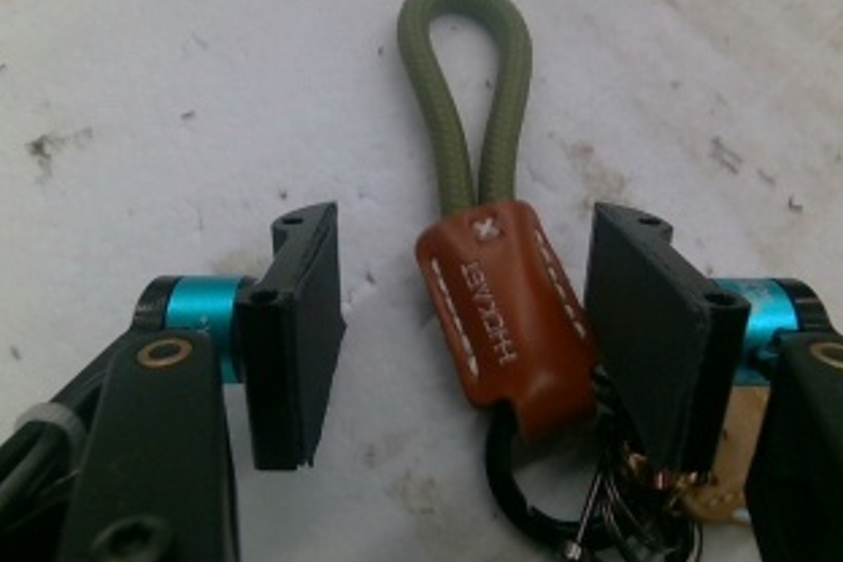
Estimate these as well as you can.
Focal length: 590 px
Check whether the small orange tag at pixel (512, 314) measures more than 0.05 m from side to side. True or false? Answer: false
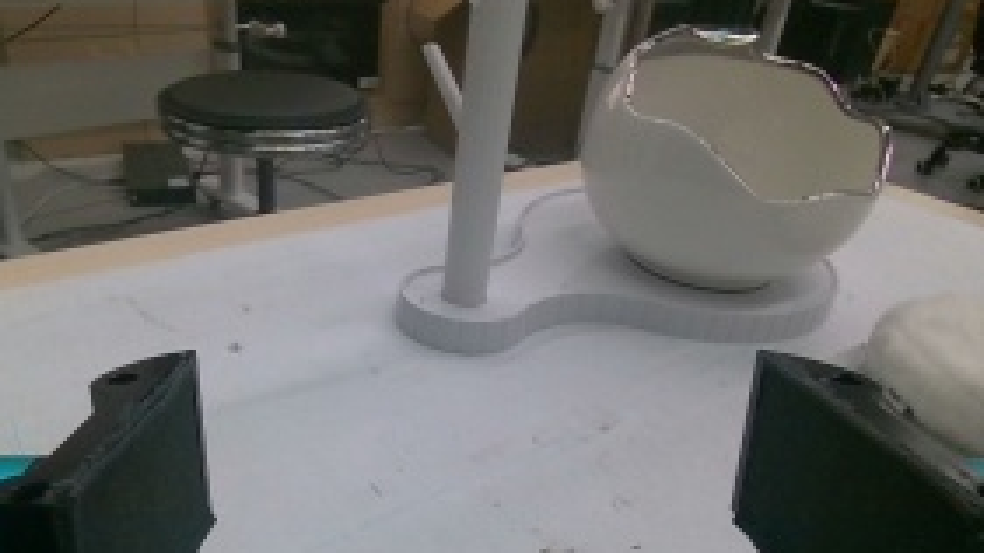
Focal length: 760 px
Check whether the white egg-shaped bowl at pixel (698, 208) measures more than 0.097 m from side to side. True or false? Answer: true
